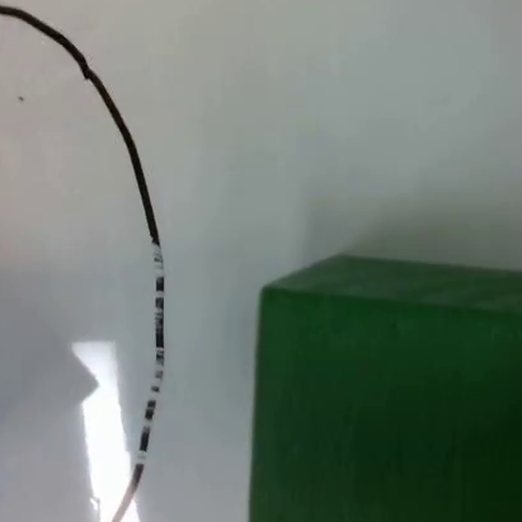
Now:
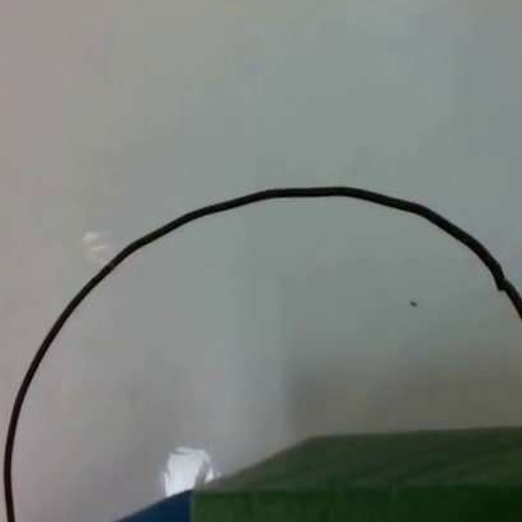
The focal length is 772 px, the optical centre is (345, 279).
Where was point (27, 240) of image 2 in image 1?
out of view
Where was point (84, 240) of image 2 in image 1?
out of view
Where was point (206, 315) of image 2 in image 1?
out of view
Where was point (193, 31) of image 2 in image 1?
out of view
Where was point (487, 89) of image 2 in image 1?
out of view
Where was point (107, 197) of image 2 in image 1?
out of view
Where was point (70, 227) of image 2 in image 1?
out of view
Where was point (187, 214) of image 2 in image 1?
out of view
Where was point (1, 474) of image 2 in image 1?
out of view
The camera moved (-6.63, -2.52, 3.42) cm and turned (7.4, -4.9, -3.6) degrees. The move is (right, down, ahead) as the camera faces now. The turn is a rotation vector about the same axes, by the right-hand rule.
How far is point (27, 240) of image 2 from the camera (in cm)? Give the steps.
In image 1: out of view, so can't triangulate
Depth by eye ≈ 18.8 cm
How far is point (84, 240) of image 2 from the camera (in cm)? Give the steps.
In image 1: out of view, so can't triangulate
Depth by eye ≈ 18.3 cm
